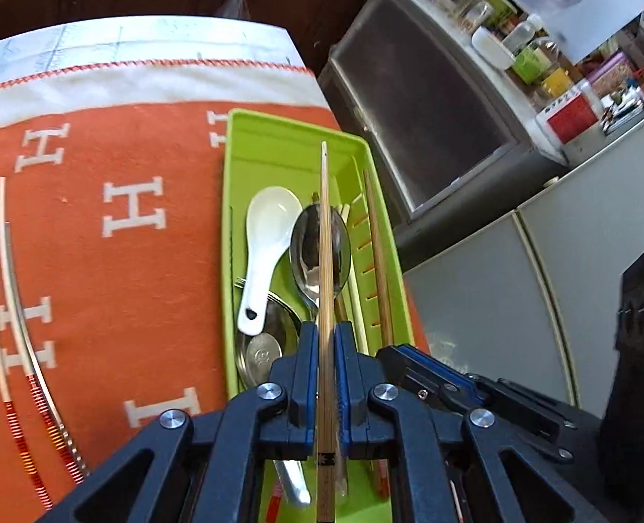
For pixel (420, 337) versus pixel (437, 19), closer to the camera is pixel (420, 337).
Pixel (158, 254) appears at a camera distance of 181 mm.
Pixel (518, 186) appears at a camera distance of 477 mm.
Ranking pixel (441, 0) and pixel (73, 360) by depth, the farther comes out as pixel (441, 0).
